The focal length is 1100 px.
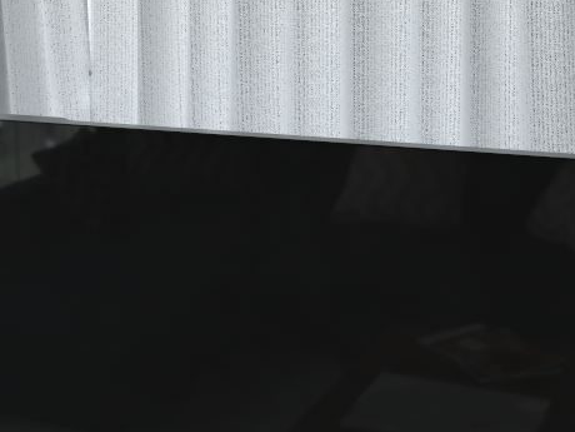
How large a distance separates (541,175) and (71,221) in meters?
0.42

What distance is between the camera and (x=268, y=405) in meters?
0.95

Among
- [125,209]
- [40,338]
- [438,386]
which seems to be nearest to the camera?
[438,386]

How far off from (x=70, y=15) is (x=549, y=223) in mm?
1898

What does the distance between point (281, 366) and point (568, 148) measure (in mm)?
1358

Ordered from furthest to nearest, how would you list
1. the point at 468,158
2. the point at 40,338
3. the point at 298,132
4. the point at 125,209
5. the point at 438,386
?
the point at 298,132, the point at 40,338, the point at 125,209, the point at 438,386, the point at 468,158

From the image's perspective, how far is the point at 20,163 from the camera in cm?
99

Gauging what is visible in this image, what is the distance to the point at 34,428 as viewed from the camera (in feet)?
3.48

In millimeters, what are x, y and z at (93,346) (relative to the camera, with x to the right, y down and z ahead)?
(-178, 119, 1011)

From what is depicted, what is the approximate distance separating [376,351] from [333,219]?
0.36ft

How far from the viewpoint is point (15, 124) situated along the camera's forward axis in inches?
38.9

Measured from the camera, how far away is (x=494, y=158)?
0.83 metres

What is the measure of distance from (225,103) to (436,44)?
51 centimetres

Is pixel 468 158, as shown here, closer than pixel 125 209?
Yes

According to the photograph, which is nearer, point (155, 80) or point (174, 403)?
point (174, 403)

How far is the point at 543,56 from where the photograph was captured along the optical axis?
2.13m

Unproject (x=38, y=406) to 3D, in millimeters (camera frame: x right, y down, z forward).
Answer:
(-238, 182, 1053)

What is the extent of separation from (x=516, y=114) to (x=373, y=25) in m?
0.33

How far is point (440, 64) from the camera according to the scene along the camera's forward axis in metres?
2.22

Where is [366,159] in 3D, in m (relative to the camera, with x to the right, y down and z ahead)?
(0.06, -0.04, 0.86)

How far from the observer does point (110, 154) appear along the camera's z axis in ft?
3.13

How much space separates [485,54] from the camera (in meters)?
2.14

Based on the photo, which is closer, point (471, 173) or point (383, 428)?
point (471, 173)
